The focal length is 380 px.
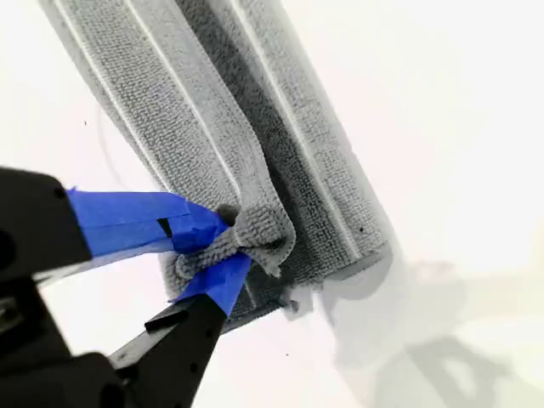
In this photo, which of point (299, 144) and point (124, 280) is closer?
point (299, 144)

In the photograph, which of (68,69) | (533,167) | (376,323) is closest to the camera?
(533,167)

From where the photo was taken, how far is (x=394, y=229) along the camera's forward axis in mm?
166

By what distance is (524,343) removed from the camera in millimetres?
151

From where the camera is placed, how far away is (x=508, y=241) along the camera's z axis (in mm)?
146

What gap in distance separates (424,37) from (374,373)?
5.94 inches

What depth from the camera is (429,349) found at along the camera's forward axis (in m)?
0.171

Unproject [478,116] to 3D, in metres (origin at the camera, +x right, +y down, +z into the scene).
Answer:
(0.073, -0.031, 0.138)

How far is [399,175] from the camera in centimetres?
15.7

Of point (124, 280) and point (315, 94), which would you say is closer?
point (315, 94)

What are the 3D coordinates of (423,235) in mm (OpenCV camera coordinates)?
(62, 13, 161)

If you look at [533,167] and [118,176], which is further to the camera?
[118,176]

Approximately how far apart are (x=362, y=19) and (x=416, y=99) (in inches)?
1.49

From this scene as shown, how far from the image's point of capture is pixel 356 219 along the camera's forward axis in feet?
0.511

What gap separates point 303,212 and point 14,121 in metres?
0.266

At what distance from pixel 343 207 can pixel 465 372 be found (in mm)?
90

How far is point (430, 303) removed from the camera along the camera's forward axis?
16.7 centimetres

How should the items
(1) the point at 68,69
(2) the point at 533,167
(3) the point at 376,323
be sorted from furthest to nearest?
1. (1) the point at 68,69
2. (3) the point at 376,323
3. (2) the point at 533,167

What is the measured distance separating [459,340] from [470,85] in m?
0.104

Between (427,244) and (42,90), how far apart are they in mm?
271

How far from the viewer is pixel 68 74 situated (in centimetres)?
25.1

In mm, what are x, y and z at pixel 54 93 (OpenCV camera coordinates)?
(-151, -76, 265)

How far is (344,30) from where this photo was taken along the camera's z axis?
15.6 centimetres
